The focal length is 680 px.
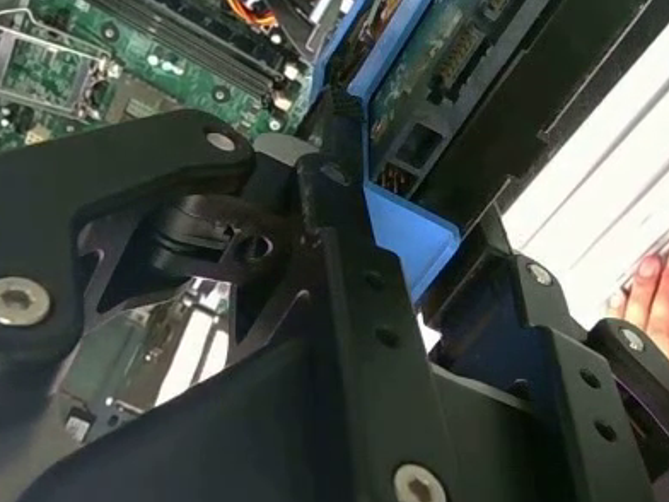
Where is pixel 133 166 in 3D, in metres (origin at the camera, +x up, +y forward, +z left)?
(0.012, 0.092, 0.027)

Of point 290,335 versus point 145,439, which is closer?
point 145,439

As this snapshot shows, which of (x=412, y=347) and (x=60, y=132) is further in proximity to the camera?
(x=60, y=132)

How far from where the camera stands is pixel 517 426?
0.288ft

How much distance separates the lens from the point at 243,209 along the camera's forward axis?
10.7 cm

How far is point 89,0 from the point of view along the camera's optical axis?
0.39 m

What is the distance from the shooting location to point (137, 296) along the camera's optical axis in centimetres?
10.2

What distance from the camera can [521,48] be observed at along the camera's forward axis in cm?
11.1

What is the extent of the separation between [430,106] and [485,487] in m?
0.07

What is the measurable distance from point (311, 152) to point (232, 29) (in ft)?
0.95

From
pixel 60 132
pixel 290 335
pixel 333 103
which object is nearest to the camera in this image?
pixel 290 335

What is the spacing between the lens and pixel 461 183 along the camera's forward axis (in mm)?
126

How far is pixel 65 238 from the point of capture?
0.250 feet

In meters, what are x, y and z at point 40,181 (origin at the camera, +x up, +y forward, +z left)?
(0.008, 0.082, 0.035)

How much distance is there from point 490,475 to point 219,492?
3.2 centimetres

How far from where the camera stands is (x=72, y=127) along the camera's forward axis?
44.2cm

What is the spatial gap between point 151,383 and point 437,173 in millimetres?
363

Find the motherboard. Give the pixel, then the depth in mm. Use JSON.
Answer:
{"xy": [137, 23], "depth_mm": 391}
